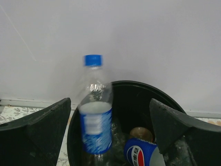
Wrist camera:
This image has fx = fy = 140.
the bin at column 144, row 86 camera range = 30.4 centimetres.
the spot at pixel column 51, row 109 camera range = 10.8 centimetres.
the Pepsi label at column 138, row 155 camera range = 25.5 centimetres.
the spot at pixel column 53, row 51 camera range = 33.9 centimetres.
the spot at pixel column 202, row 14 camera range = 26.9 centimetres.
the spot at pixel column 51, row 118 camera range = 10.3 centimetres.
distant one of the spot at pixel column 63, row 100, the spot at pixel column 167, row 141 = The spot at pixel column 63, row 100.
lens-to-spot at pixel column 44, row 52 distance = 34.2 centimetres.
